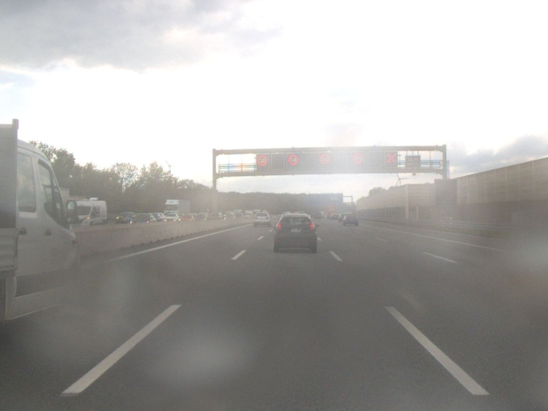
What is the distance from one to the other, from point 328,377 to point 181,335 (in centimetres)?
296

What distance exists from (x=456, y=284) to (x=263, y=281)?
4295mm

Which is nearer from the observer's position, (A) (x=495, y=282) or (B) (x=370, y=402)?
(B) (x=370, y=402)

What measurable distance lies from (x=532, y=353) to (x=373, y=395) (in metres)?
2.93

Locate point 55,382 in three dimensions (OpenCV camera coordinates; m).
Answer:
(-1.95, 1.52, 6.81)

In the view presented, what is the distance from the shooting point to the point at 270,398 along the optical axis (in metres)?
6.20

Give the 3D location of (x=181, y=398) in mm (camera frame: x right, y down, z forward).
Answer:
(-756, 1513, 6212)

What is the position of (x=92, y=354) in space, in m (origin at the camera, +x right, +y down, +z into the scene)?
(-1.96, 1.54, 8.20)

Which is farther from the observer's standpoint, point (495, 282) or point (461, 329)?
point (495, 282)

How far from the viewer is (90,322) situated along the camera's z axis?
34.4 feet

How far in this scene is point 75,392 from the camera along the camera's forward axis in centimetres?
647

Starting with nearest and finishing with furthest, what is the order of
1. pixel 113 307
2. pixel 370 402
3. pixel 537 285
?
pixel 370 402, pixel 113 307, pixel 537 285

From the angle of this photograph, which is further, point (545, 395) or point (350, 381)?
point (350, 381)

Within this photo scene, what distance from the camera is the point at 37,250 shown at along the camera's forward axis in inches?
348

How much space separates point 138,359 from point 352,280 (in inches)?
389

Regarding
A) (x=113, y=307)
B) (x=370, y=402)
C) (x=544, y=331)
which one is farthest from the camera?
(x=113, y=307)

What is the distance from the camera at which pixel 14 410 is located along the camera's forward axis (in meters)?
5.91

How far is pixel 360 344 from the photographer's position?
29.1ft

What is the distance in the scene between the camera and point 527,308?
12.2 meters

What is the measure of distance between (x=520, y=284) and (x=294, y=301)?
6044mm

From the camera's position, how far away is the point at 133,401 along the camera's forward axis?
6.12 m

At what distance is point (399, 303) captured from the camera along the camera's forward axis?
12973mm

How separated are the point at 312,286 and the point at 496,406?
9851mm
